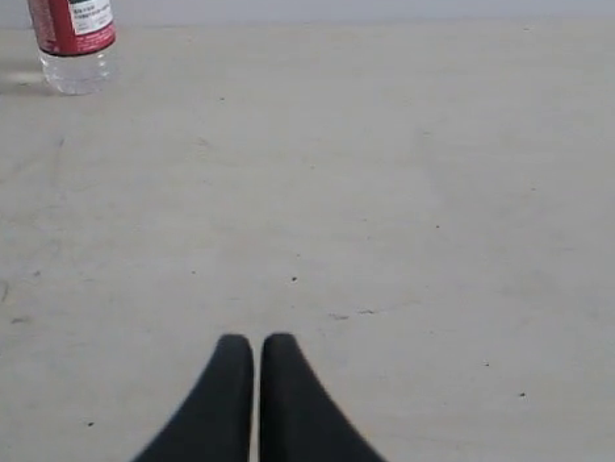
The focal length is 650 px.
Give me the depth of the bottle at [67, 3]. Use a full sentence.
In camera coordinates, the bottle at [67, 3] has a depth of 49.2cm.

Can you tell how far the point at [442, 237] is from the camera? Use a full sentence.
Along the camera's viewing axis, the point at [442, 237] is 41.2cm out.

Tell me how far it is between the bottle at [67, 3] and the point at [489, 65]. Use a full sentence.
distance from the bottle at [67, 3] to the point at [489, 65] is roughly 36.8cm

